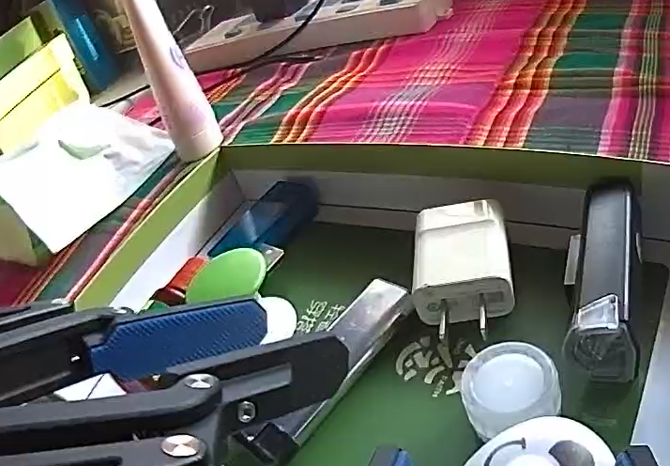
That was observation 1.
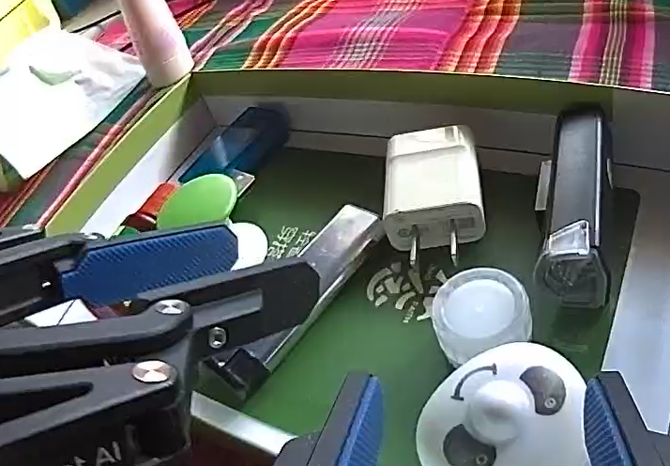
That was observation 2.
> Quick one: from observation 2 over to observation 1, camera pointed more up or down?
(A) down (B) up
B
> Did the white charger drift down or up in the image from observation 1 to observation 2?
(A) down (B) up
B
